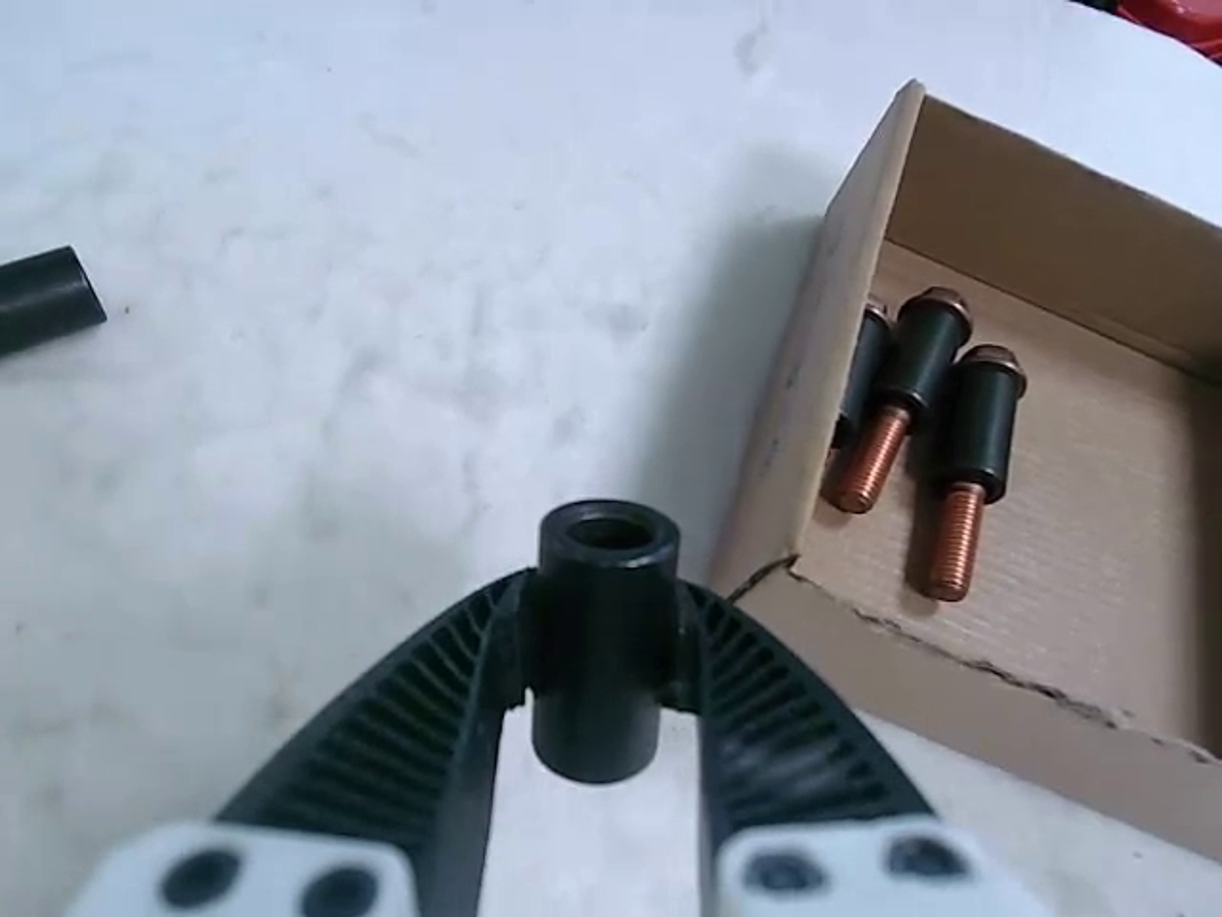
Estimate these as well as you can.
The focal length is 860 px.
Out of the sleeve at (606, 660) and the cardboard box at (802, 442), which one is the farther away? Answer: The cardboard box
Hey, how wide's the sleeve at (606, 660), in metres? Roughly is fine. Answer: 0.02 m
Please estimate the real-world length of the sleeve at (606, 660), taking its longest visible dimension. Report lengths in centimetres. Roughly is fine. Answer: 4 cm
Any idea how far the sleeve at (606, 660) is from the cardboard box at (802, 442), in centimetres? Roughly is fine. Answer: 7 cm
